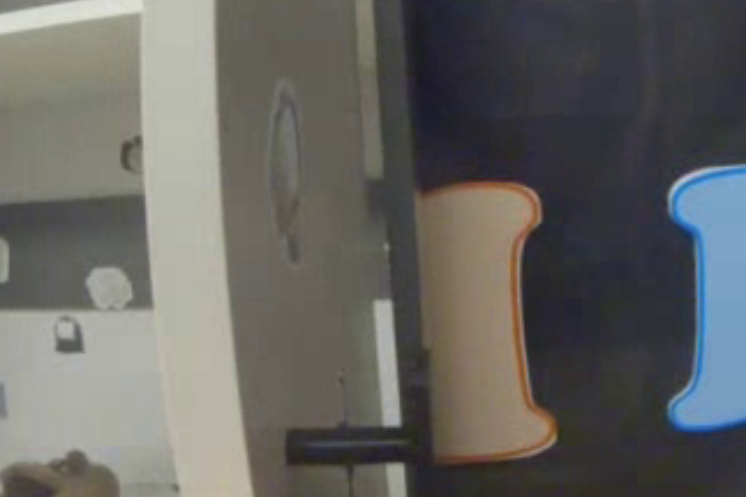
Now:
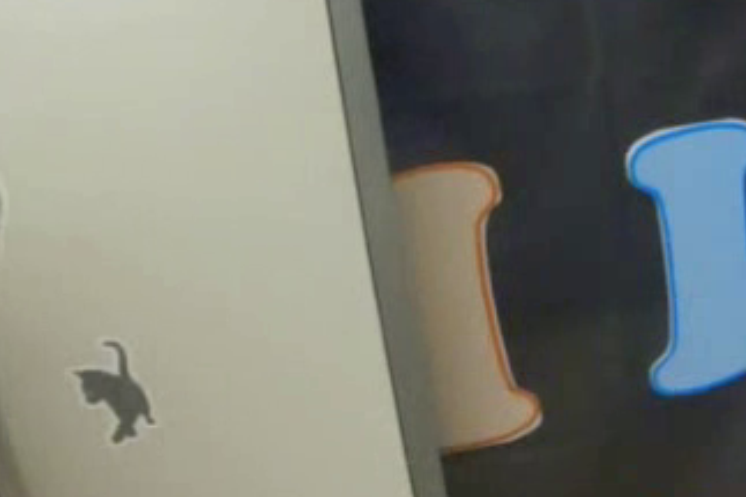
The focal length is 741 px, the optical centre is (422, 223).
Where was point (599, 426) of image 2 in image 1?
[614, 453]
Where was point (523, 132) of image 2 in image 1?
[569, 158]
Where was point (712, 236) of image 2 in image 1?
out of view
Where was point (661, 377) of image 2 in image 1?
[680, 411]
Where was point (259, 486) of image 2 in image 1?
hidden
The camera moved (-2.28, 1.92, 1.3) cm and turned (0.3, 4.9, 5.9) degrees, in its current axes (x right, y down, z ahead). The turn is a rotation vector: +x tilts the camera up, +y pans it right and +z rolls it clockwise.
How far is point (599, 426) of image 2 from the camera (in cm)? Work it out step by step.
Same point in image 1: (614, 453)
Lens distortion: too large to triangulate
Estimated depth ≈ 73.1 cm
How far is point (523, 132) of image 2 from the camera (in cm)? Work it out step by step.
Same point in image 1: (569, 158)
Lens distortion: too large to triangulate
Estimated depth ≈ 69.3 cm
